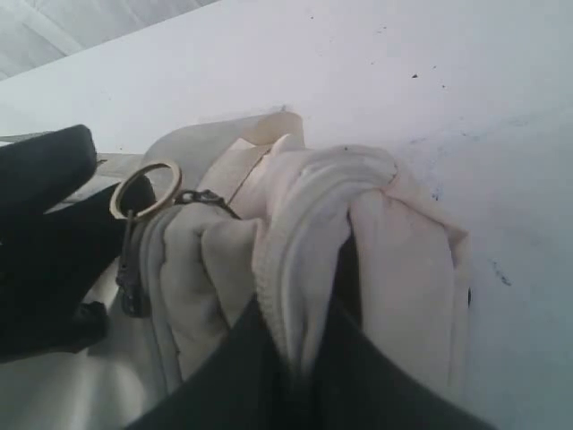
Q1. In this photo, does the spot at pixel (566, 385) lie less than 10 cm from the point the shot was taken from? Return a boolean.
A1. False

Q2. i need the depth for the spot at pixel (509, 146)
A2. 31.2 cm

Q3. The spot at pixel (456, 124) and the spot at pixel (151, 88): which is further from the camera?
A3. The spot at pixel (151, 88)

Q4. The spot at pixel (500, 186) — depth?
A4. 30.2 cm

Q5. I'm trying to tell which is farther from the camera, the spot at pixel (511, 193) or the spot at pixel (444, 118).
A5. The spot at pixel (444, 118)

